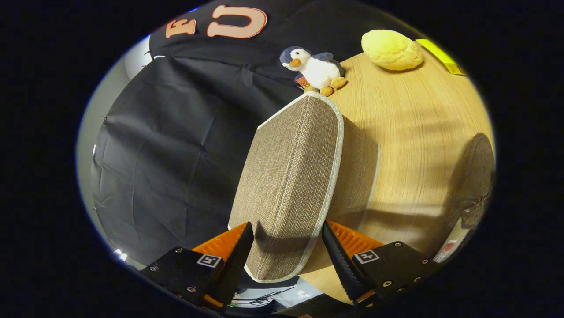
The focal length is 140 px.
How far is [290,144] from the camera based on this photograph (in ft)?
0.465

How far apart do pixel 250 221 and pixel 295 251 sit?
2.90 inches

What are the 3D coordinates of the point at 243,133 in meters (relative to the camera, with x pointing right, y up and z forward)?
(-0.262, 0.213, 0.814)

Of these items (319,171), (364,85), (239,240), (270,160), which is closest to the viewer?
(239,240)

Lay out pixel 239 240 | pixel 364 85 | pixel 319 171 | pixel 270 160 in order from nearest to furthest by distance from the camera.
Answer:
pixel 239 240, pixel 319 171, pixel 270 160, pixel 364 85

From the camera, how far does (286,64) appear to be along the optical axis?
34.2 cm

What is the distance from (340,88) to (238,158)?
67.5 cm

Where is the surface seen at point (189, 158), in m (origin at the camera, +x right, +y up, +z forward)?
(-0.570, 0.041, 0.705)

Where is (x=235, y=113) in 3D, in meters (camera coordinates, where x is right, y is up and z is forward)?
(-0.310, 0.358, 0.788)

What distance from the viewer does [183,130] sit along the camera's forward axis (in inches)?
26.79

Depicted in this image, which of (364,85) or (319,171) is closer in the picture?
(319,171)

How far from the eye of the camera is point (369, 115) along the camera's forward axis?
0.268m

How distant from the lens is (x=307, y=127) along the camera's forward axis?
132 mm

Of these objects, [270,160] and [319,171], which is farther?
[270,160]

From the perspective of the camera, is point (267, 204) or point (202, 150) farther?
point (202, 150)

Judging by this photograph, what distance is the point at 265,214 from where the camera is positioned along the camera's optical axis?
5.46 inches

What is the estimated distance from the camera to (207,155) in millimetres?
746

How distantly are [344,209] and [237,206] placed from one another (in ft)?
0.606

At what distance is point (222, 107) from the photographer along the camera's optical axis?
29.61 inches

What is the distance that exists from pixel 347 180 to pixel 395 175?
0.106 m

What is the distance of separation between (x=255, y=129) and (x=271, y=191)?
770 mm

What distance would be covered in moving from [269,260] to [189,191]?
822 millimetres

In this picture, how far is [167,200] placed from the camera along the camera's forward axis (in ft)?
2.086
